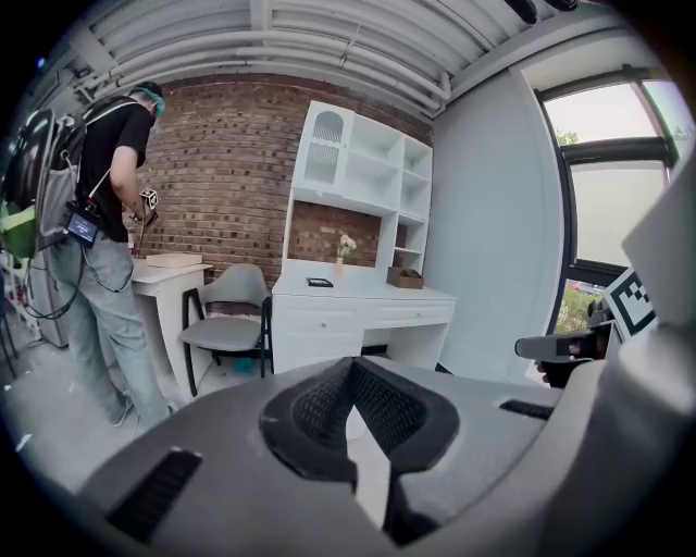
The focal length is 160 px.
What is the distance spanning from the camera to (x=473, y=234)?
110.8 cm

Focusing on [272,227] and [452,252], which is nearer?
[272,227]

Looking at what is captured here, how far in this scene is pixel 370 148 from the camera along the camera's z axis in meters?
1.143

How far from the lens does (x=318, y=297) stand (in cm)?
63.1

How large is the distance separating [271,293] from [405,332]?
1133 millimetres

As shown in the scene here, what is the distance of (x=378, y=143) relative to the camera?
112.5 cm

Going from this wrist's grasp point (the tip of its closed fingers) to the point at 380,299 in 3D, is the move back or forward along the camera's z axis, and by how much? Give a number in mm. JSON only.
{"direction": "forward", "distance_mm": 619}

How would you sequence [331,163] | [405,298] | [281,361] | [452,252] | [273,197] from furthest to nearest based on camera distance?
[452,252]
[273,197]
[331,163]
[405,298]
[281,361]

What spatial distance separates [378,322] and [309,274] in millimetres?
519

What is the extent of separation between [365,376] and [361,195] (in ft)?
4.252

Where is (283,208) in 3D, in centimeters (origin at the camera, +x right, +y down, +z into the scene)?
(-49.6, -51.6, 112.0)

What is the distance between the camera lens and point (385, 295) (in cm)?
78.7

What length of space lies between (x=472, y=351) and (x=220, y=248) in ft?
6.699

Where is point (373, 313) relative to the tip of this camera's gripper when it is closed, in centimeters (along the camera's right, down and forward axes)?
(9.8, 11.1, 62.1)

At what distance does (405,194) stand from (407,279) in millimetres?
818

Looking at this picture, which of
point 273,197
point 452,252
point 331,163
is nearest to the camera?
point 331,163

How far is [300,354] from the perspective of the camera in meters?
0.653

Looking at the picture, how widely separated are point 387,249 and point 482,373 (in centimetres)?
117.7

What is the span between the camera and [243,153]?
3.061ft

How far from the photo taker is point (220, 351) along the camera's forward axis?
1052 mm

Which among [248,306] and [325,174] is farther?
[248,306]

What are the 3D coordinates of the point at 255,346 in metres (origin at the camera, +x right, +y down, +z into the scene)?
(-0.475, 0.345, 0.722)

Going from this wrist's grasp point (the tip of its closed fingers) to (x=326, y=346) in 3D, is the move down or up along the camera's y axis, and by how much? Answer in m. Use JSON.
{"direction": "down", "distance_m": 0.249}

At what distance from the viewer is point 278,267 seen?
3.878 ft

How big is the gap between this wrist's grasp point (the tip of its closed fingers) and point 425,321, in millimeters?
876

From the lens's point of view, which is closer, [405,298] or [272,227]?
[405,298]

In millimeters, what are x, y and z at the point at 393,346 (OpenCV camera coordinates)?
(410, 657, 1474)
